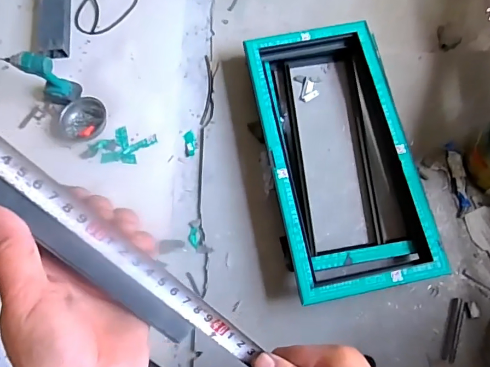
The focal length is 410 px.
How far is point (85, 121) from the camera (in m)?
1.530
